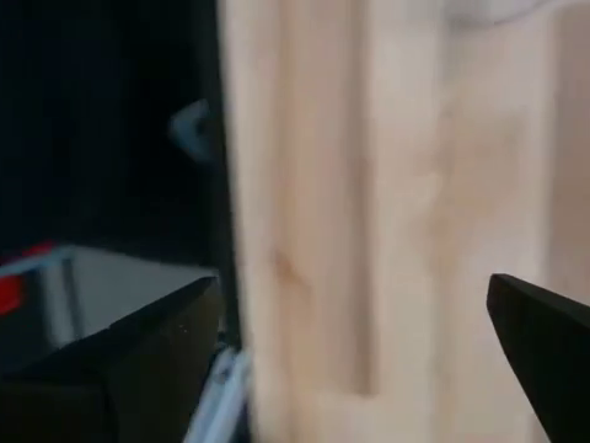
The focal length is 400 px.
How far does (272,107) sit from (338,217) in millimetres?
78

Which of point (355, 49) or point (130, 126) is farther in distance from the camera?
point (130, 126)

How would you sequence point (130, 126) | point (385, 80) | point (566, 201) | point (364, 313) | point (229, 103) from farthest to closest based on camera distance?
point (130, 126)
point (229, 103)
point (364, 313)
point (385, 80)
point (566, 201)

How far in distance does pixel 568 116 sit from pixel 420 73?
0.237 feet

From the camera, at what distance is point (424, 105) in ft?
0.662

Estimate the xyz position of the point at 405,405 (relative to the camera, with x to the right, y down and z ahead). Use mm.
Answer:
(66, 110, 232)

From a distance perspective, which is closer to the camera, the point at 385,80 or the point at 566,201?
the point at 566,201

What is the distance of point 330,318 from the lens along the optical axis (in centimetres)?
24.8

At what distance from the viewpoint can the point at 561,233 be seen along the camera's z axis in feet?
0.592

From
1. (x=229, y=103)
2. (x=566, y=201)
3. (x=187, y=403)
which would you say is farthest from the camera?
(x=229, y=103)

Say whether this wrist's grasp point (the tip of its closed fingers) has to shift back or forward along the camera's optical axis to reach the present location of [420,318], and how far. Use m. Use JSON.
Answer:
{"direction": "forward", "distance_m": 0.112}

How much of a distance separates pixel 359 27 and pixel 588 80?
4.47 inches

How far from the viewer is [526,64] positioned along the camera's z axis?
17.7cm

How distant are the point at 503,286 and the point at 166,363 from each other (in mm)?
79

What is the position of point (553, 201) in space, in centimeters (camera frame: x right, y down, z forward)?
(12.3, -1.0, 18.0)

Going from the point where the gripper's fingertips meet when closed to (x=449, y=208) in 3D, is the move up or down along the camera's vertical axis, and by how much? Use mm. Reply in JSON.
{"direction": "up", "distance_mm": 25}

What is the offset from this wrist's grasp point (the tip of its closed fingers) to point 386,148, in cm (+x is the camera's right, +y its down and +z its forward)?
(3.1, -5.9, 10.7)

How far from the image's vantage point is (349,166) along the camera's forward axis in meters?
0.226

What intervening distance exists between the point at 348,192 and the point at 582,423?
0.556 feet

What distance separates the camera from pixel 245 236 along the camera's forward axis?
0.269 meters

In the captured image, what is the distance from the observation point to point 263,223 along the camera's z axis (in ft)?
0.854

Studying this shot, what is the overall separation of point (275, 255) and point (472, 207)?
123 millimetres

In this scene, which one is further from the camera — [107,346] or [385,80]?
[385,80]

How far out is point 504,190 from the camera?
190mm

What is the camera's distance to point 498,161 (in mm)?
189

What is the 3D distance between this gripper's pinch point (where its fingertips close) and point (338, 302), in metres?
0.139

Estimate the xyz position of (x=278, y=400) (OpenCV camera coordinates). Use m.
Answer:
(-0.011, 0.124, 0.277)
